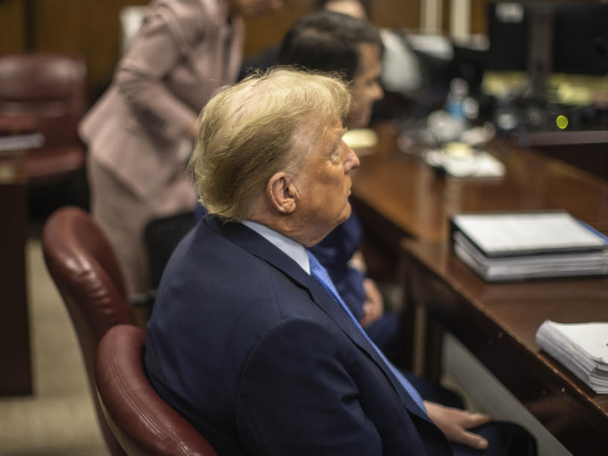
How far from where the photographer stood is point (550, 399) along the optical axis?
4.52 ft

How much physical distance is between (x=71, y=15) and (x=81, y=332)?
3793 mm

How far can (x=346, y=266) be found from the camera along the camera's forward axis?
79.2 inches

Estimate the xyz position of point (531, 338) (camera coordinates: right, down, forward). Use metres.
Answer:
(0.43, 0.21, 1.47)

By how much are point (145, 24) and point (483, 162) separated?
1315mm

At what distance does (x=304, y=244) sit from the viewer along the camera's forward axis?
132 cm

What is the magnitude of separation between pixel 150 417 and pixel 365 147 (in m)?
2.46

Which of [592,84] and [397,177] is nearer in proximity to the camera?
[397,177]

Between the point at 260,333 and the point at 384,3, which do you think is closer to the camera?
the point at 260,333

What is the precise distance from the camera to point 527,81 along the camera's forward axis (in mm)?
4234

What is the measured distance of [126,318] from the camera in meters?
1.63

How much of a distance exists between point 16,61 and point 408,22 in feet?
8.65

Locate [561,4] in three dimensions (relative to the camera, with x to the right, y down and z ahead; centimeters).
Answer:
(120, -104, 364)

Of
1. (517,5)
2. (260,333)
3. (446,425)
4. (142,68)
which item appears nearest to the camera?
(260,333)

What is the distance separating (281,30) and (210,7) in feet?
9.07

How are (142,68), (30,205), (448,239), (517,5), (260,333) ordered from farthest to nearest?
(30,205) → (517,5) → (142,68) → (448,239) → (260,333)

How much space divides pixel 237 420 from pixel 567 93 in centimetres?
393

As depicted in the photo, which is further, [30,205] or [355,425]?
[30,205]

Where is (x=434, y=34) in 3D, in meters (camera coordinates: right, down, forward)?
(0.91, -1.35, 5.47)

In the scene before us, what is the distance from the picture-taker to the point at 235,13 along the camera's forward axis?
261cm

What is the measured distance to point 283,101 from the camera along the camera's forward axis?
1224mm

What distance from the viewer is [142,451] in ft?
3.35

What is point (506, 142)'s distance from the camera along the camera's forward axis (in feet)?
11.1
